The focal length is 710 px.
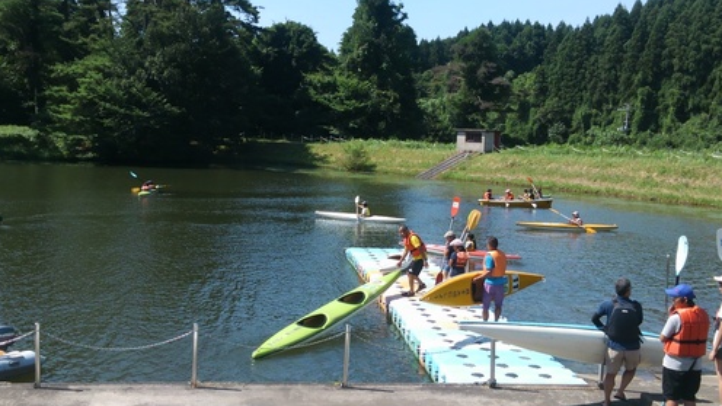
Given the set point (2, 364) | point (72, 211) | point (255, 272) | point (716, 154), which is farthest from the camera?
point (716, 154)

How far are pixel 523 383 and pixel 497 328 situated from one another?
1.90m

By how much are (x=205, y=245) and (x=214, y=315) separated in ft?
33.5

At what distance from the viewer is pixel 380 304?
19.1 m

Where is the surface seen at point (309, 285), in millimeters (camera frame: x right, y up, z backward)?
(-1602, -2564, -21782)

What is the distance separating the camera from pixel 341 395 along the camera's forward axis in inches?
410

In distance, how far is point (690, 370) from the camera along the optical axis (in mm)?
8177

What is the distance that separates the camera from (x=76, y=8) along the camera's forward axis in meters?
77.7

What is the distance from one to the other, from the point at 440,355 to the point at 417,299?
459cm

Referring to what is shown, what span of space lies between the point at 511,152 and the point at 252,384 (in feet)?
189

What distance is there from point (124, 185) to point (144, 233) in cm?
2133

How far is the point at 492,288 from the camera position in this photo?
15.3 metres

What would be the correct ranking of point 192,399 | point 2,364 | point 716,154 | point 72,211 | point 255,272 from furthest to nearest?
point 716,154 > point 72,211 > point 255,272 > point 2,364 > point 192,399

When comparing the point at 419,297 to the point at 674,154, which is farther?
the point at 674,154

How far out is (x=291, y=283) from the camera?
72.4 ft

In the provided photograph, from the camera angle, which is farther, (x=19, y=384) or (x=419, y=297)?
(x=419, y=297)

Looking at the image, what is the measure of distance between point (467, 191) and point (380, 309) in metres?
36.1

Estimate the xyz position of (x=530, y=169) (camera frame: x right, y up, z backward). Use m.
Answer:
(14.11, 2.77, -60.80)

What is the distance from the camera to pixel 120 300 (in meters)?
19.0

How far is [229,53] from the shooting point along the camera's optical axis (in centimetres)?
7112

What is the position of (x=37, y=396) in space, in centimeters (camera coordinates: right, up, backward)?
(-459, -275, -968)

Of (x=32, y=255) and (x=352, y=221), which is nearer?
(x=32, y=255)

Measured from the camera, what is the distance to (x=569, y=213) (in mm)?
43078
